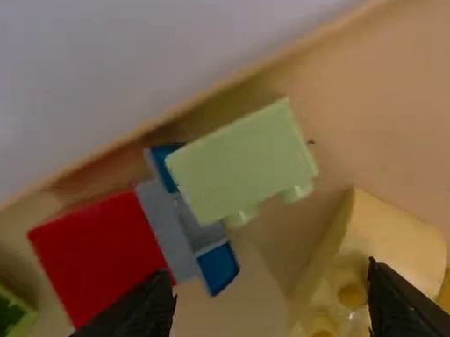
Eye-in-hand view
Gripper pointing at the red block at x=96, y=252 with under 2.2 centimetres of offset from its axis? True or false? False.
